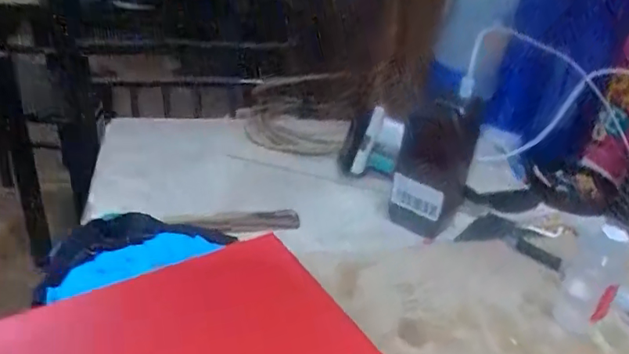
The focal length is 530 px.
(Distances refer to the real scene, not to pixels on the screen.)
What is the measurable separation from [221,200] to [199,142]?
0.254 feet

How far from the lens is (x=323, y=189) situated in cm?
57.0

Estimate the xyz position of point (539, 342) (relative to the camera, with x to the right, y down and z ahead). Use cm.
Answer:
(16.7, 12.3, 39.5)

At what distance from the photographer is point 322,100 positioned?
81.2cm

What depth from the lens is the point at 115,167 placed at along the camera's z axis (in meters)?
0.536

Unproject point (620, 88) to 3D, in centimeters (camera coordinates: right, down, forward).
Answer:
(36.8, -10.7, 64.2)

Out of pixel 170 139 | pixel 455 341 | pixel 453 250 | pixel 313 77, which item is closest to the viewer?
pixel 455 341

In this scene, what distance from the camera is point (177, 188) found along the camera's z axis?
1.833 feet

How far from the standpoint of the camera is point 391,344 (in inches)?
14.91

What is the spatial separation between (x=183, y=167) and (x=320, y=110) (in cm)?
33.6

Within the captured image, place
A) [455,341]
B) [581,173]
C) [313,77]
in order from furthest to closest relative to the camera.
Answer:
[313,77]
[581,173]
[455,341]

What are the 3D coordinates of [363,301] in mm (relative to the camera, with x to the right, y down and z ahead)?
(37, 95, 404)

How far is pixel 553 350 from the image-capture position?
0.389m

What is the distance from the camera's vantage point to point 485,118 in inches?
25.96

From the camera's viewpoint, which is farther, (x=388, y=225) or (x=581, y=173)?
(x=581, y=173)

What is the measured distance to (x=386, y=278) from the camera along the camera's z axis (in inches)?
17.16

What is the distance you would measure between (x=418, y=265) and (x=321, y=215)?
0.112 m

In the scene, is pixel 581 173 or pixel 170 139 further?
pixel 581 173

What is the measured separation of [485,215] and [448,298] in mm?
155

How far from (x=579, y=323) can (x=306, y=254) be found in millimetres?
222

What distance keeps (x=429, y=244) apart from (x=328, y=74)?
1.090 feet

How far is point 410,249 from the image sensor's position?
0.475 m

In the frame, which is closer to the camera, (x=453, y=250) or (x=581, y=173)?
(x=453, y=250)
